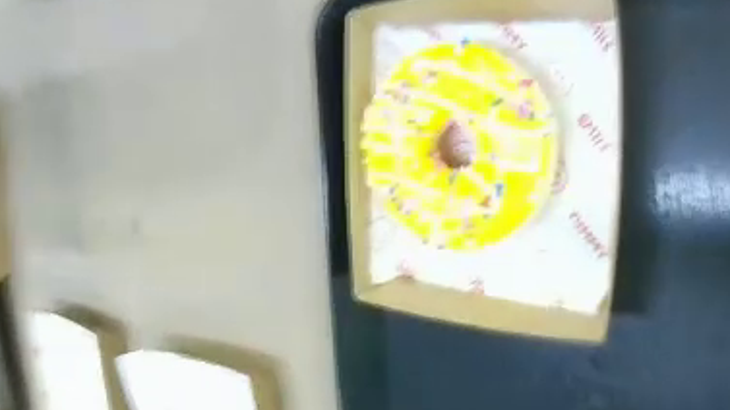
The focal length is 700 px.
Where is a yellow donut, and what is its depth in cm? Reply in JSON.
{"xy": [457, 128], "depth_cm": 30.5}
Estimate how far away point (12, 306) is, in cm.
70.3
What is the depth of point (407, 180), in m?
0.32
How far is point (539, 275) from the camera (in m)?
0.31
